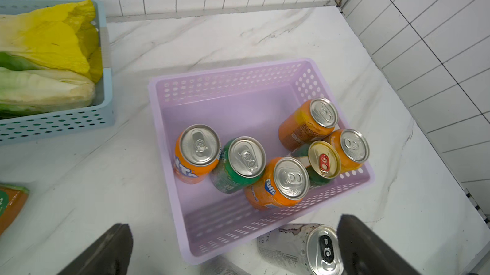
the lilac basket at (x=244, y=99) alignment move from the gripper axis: 5 centimeters to the right and 9 centimeters down
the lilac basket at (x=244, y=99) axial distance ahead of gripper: 35 centimeters
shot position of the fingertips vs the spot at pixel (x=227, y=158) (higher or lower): lower
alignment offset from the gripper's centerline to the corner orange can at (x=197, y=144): 3 centimeters to the left and 7 centimeters down
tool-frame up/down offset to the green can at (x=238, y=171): 9 centimeters down
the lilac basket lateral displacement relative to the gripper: 5 centimeters to the right
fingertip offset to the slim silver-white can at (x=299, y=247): 8 centimeters to the right, 14 centimeters down and 8 centimeters forward
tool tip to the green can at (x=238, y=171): 17 centimeters
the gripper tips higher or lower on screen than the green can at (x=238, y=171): lower
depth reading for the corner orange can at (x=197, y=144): 27 centimeters
